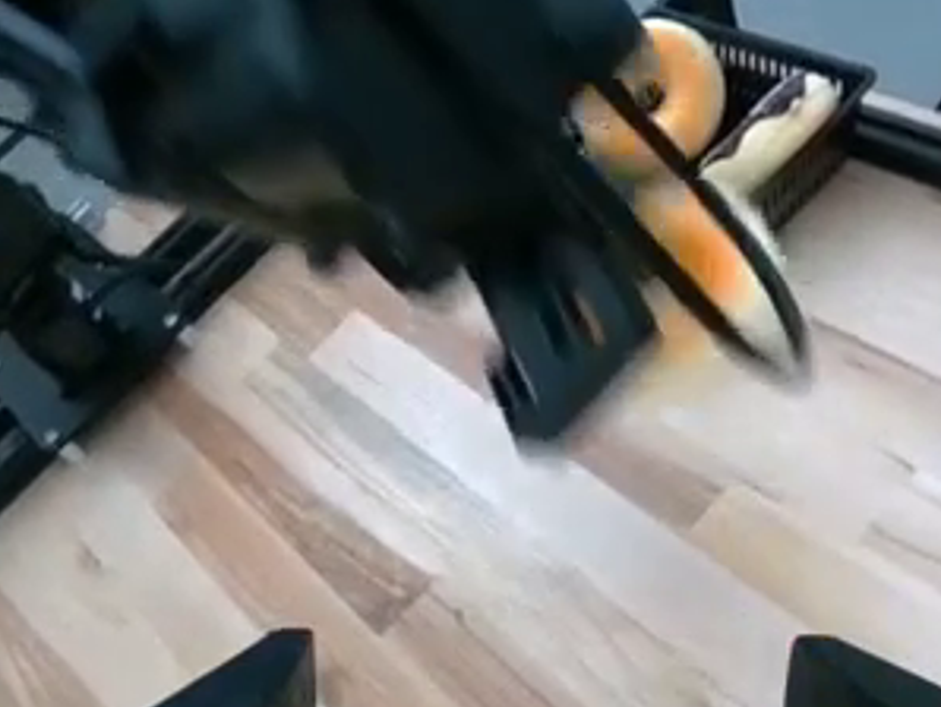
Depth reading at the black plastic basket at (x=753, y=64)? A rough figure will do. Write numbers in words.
fifty-six centimetres
